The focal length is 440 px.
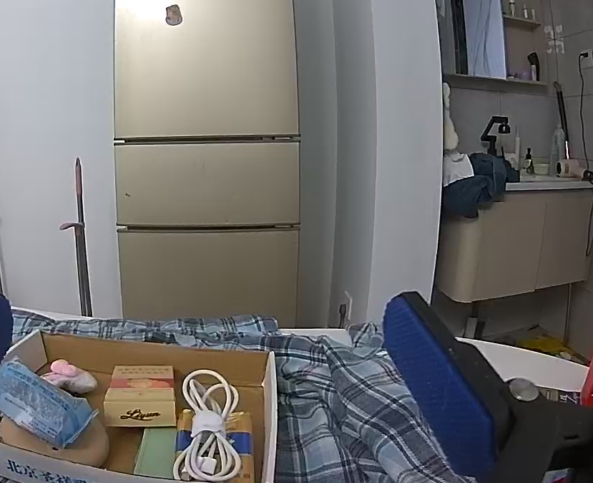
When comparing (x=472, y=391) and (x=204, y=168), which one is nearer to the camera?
(x=472, y=391)

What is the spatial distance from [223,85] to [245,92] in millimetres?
65

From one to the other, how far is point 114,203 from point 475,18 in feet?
6.046

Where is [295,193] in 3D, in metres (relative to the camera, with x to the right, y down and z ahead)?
(-0.002, -0.134, 1.243)

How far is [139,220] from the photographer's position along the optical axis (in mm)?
1186

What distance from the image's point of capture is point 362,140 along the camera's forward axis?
1467 millimetres

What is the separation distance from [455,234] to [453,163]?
9.55 inches

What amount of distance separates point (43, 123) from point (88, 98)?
22.3cm

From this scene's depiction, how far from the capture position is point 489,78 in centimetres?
175.3

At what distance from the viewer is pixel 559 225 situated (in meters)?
1.502

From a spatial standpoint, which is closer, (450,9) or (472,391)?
(472,391)

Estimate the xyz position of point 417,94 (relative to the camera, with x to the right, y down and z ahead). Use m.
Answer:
(0.402, -0.446, 1.316)

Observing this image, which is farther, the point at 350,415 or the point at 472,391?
the point at 350,415

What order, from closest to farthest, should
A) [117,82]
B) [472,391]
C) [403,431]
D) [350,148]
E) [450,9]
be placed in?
[472,391], [403,431], [117,82], [350,148], [450,9]

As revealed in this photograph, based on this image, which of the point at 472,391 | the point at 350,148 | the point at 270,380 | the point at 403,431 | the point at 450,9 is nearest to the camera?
the point at 472,391

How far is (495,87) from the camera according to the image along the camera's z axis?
180.4 cm

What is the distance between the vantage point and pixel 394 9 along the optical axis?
1244mm

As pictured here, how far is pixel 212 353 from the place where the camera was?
0.407m

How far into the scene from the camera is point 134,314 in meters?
1.248

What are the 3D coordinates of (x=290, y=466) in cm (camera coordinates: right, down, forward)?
(0.4, 17.3, 30.9)

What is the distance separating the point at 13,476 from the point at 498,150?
2005mm

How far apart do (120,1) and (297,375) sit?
1.116 metres

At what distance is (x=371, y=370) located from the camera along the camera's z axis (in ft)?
1.238
